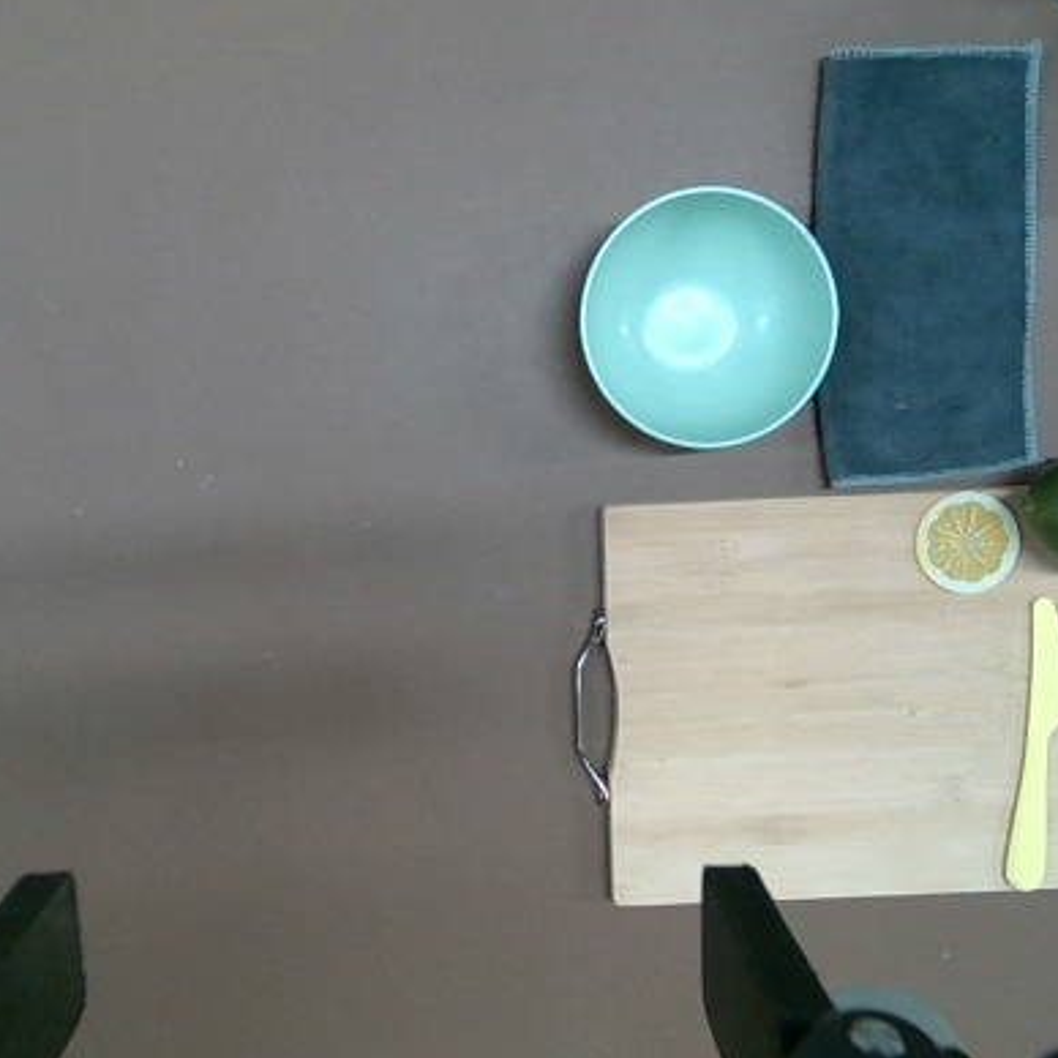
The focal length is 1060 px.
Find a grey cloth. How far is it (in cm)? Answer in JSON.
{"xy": [923, 129], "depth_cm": 58.0}
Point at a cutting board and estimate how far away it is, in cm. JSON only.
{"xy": [819, 707], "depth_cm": 60.2}
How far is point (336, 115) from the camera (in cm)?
58.2
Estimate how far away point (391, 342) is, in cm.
59.4
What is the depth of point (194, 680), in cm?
61.2
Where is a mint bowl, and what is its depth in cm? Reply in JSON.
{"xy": [710, 304], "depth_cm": 58.0}
